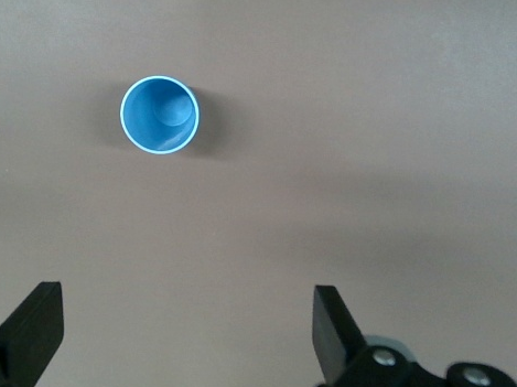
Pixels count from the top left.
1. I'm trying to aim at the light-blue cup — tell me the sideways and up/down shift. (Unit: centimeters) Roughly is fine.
Left 6 cm, up 5 cm.
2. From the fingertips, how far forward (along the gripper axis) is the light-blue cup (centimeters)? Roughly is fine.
37 cm.
